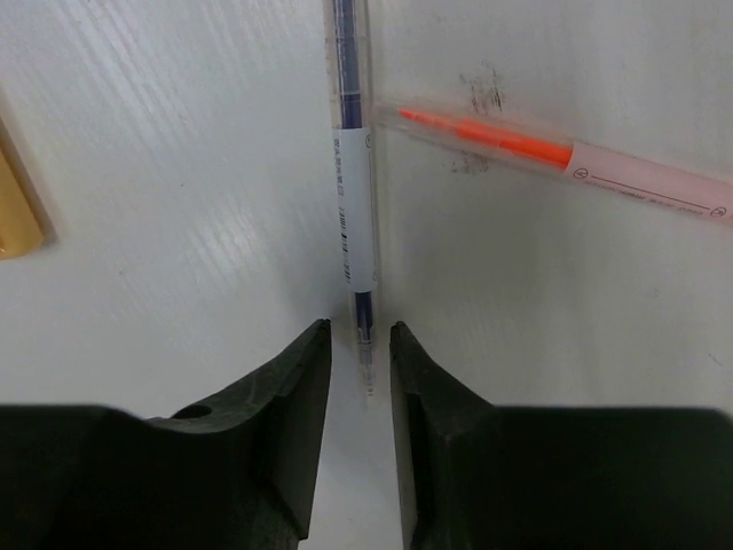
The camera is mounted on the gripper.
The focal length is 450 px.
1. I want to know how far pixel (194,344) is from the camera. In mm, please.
approximately 159 millimetres
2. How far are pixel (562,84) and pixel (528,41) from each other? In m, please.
approximately 0.014 metres
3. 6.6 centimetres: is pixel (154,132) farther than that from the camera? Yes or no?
yes
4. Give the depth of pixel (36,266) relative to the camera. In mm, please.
approximately 146 millimetres
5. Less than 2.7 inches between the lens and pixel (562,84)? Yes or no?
no
